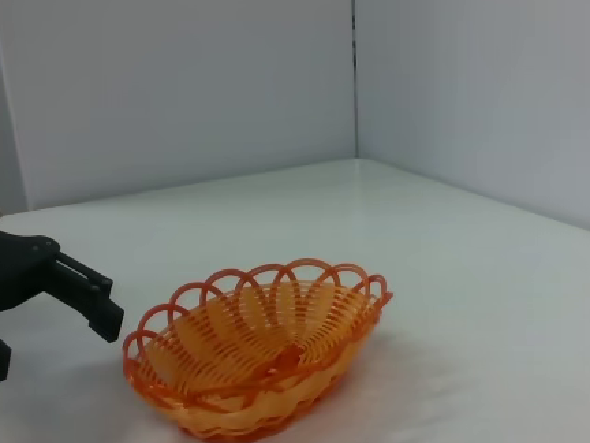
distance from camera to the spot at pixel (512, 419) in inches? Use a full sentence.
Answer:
In camera coordinates, the spot at pixel (512, 419) has a depth of 16.5 inches.
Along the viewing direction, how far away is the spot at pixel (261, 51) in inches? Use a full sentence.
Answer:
The spot at pixel (261, 51) is at a depth of 37.6 inches.
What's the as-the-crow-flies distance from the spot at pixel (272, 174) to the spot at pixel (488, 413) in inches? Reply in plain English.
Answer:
Straight-line distance, the spot at pixel (272, 174) to the spot at pixel (488, 413): 22.9 inches.
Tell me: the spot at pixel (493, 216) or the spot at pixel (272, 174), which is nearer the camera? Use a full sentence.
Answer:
Comparing how far the spot at pixel (493, 216) and the spot at pixel (272, 174) are from the camera, the nearer is the spot at pixel (493, 216).
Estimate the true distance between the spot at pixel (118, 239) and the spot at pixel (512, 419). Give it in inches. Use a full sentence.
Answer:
The 3D distance between the spot at pixel (118, 239) and the spot at pixel (512, 419) comes to 17.2 inches.
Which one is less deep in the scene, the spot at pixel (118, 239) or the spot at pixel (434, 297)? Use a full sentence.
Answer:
Of the spot at pixel (118, 239) and the spot at pixel (434, 297), the shallower in depth is the spot at pixel (434, 297).
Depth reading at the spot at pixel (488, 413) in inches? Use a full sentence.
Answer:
The spot at pixel (488, 413) is at a depth of 16.8 inches.
